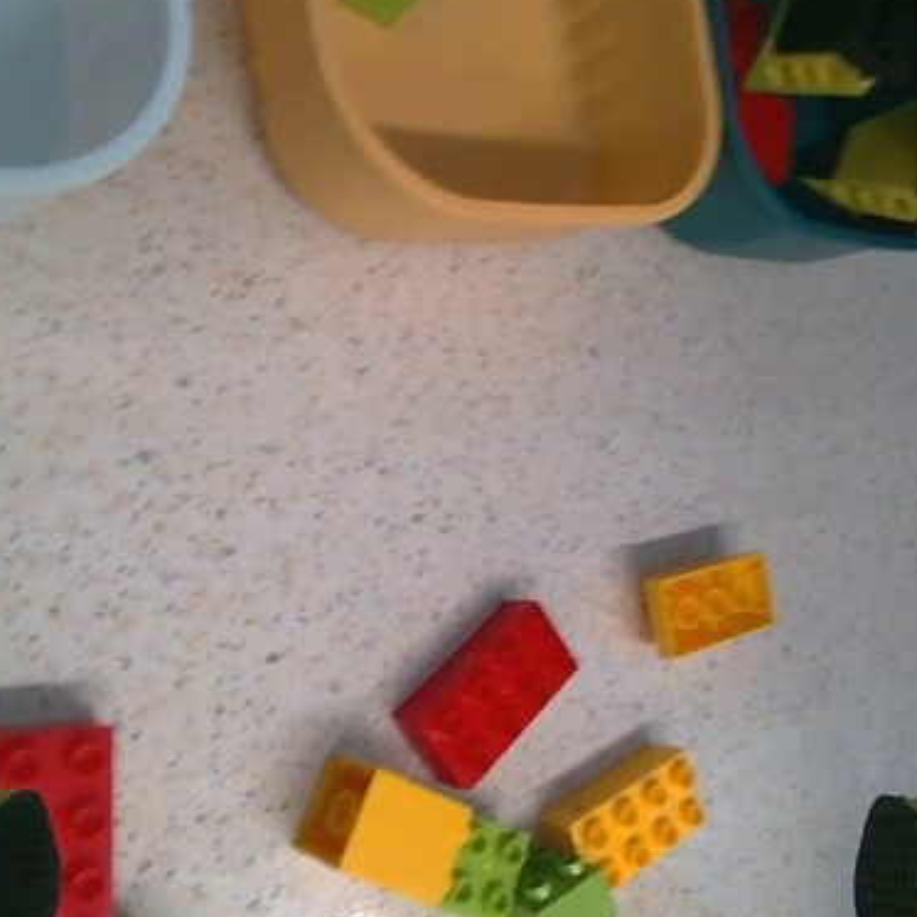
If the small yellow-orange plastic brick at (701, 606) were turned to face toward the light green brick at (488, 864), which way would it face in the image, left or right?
left
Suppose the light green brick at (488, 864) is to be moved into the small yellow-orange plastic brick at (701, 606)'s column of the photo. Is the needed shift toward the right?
yes
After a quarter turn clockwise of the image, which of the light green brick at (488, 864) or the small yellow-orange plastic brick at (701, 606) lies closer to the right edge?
the small yellow-orange plastic brick
